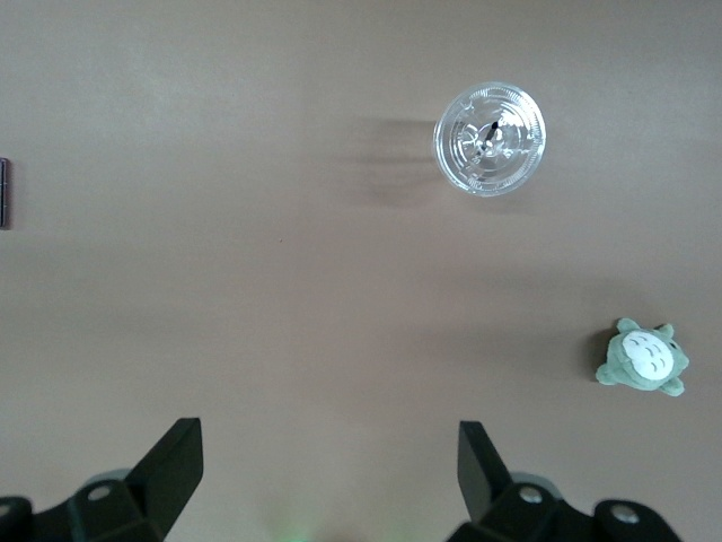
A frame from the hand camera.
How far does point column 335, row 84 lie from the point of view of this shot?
approx. 50.8 centimeters
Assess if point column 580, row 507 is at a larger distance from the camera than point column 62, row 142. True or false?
true
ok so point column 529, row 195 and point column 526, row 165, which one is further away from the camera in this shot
point column 529, row 195
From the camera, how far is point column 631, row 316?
approx. 58.0 centimeters
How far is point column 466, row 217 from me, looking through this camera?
approx. 54.6 centimeters
